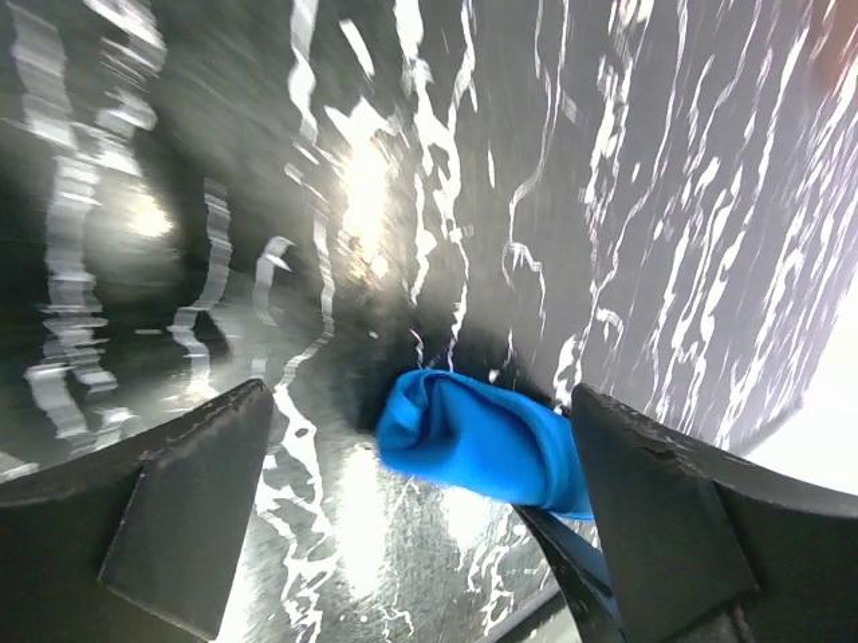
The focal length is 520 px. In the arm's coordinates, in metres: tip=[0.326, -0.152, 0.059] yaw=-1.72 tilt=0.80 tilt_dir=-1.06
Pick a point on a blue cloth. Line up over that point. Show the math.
Blue cloth: at (453, 429)
Where the gripper would land: (338, 338)
Error right in the picture ~ 0.039 m
Error up in the picture ~ -0.045 m
Picture right, in the arm's axes = (cos(yaw), sin(yaw)) = (cos(-1.72), sin(-1.72)) = (-0.149, -0.989)
Picture up, in the arm's axes = (-sin(yaw), cos(yaw)) = (0.989, -0.149)
Move = error right * picture right + error up * picture up = 0.039 * (-0.149, -0.989) + (-0.045) * (0.989, -0.149) = (-0.050, -0.032) m
Target = tip + move = (0.326, -0.152) + (-0.050, -0.032) = (0.276, -0.184) m
Length of the move = sqrt((-0.050)**2 + (-0.032)**2) = 0.059 m
Lined up already (within 0.02 m)? 0.059 >= 0.02, so no
